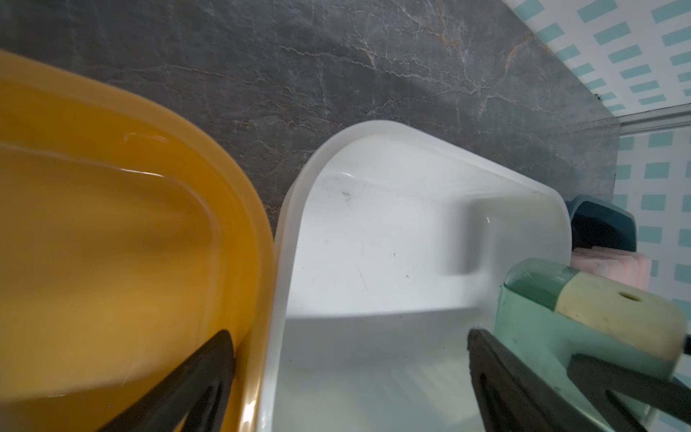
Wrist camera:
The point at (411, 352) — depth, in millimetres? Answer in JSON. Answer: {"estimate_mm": 208}
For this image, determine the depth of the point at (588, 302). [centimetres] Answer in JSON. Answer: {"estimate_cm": 14.6}
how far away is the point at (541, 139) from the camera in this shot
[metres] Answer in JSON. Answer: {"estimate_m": 0.313}
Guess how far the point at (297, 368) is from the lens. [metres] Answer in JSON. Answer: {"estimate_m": 0.158}
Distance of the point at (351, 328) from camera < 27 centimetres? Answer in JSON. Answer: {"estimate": true}
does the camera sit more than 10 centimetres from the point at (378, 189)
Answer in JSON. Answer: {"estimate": true}
